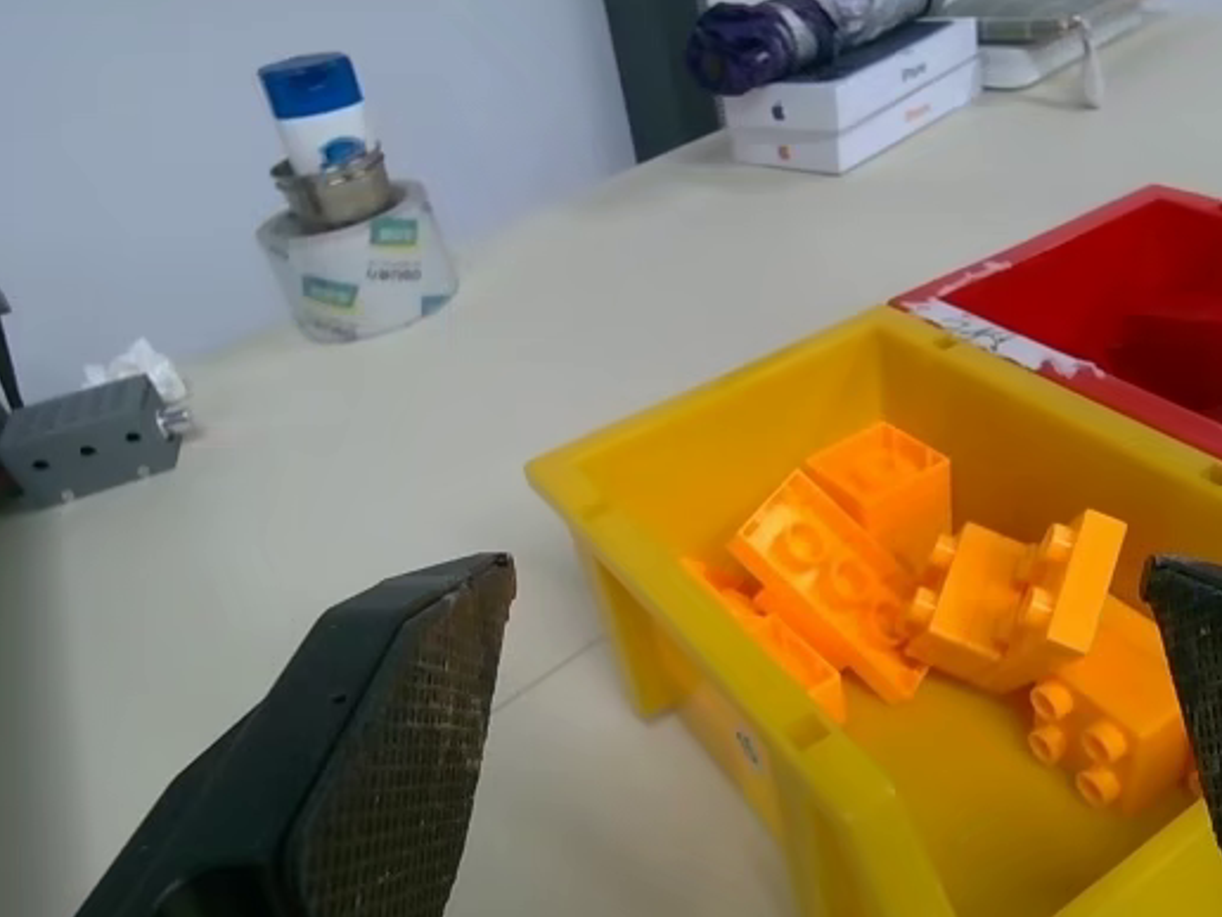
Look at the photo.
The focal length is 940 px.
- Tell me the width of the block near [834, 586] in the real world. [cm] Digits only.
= 3.3
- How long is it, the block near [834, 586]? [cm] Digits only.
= 6.1
